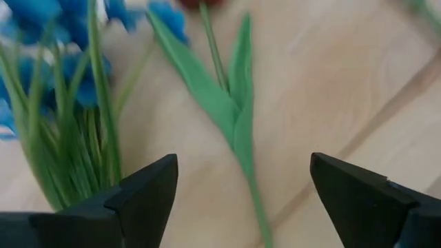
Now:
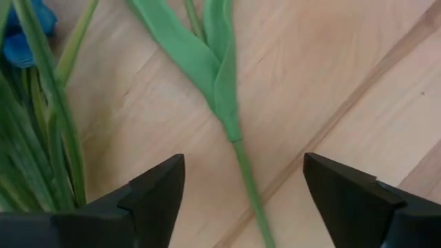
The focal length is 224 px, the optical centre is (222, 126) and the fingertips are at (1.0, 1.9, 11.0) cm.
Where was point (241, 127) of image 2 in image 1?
[255, 165]
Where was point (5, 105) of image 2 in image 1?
[72, 138]
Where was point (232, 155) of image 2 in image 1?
[246, 189]
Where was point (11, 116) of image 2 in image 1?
[75, 145]
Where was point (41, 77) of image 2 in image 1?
[101, 116]
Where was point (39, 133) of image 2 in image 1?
[93, 161]
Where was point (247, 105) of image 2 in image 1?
[260, 147]
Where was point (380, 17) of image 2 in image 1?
[376, 78]
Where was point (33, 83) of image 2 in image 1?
[90, 121]
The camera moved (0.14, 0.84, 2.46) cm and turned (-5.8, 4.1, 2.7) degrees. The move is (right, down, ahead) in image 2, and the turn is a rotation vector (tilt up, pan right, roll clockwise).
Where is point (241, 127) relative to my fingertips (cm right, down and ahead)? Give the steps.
Match in image 1: (255, 165)
Lens distortion: small
Corrected for the turn = (255, 165) rotated by (5.8, -4.1, -2.7) degrees = (240, 141)
Parallax in y = 141 − 127 = 14 px
Pixels from centre = 141 − 126 = 15 px
Depth = (focal length × move down − pixels from centre × move ahead) / parallax = (224 × 0.84 − 15 × 2.46) / 14 = (188.16 − 36.9) / 14 = 151.26 / 14 = 10.8 cm
Right of the camera = (x − centre x) × depth / focal length = (241 − 222) × 10.8 / 224 = 0.9 cm
Down from the camera = (y − centre y) × depth / focal length = (127 − 126) × 10.8 / 224 = 0.0 cm
Offset = (right, down, depth) − fingertips = (0.9, 0.0, 10.8) − (1.0, 1.9, 11.0) = (-0.1, -1.9, -0.2) cm
Is that point where the fingertips would close? maybe
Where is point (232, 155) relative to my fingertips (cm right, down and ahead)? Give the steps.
Match in image 1: (246, 189)
Lens distortion: small
Corrected for the turn = (246, 189) rotated by (5.8, -4.1, -2.7) degrees = (232, 164)
Parallax in y = 164 − 155 = 9 px, too small to triangulate
Depth by eye ≈ 11.7 cm
Right of the camera = (x − centre x) × depth / focal length = (232 − 222) × 11.7 / 224 = 0.5 cm
Down from the camera = (y − centre y) × depth / focal length = (155 − 126) × 11.7 / 224 = 1.5 cm
Offset = (right, down, depth) − fingertips = (0.5, 1.5, 11.7) − (1.0, 1.9, 11.0) = (-0.5, -0.4, 0.7) cm
Is that point where the fingertips would close? maybe
